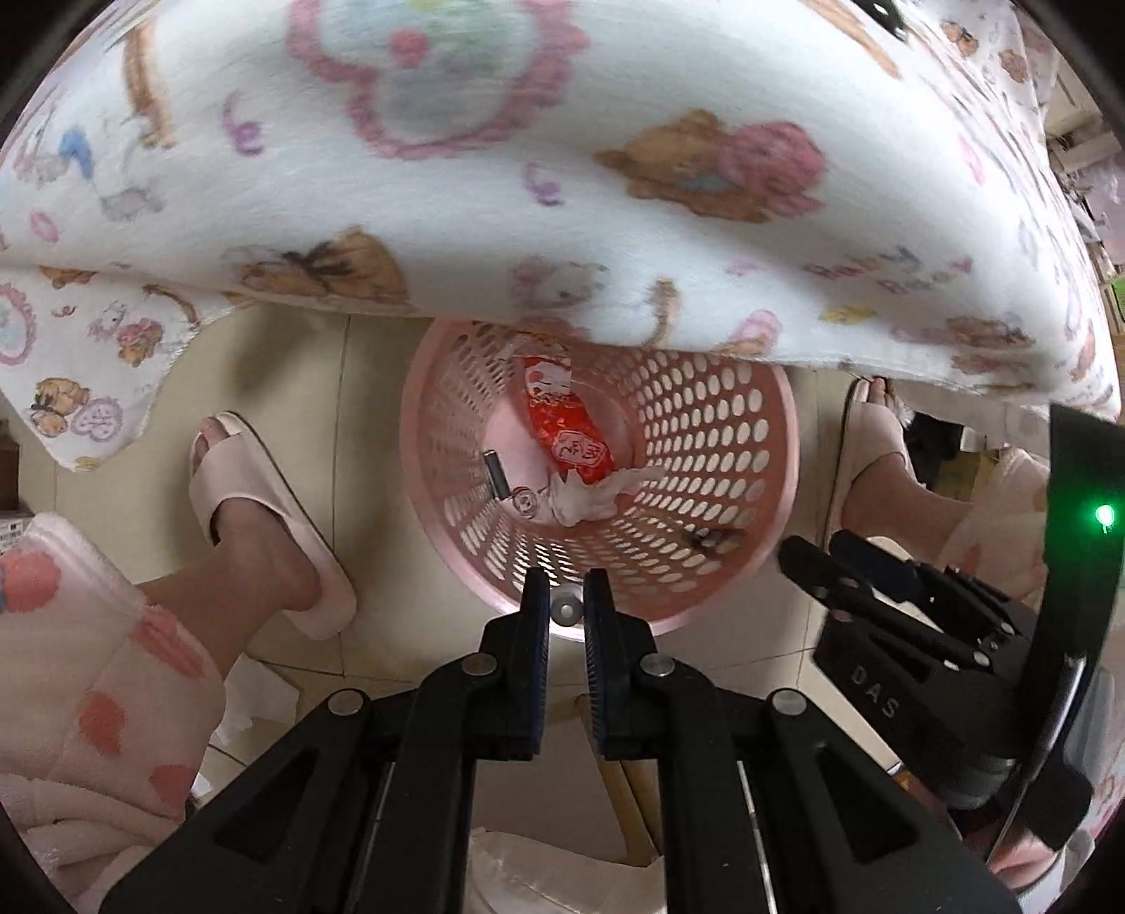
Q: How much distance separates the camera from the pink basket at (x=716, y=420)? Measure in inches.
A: about 13.0 in
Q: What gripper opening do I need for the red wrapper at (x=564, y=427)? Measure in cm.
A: about 5.2 cm
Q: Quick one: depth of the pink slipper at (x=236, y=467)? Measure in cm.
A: about 34.3 cm
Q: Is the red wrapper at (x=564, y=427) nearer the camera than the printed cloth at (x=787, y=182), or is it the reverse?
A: the printed cloth
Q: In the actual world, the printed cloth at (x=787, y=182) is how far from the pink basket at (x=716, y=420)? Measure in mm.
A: about 300 mm
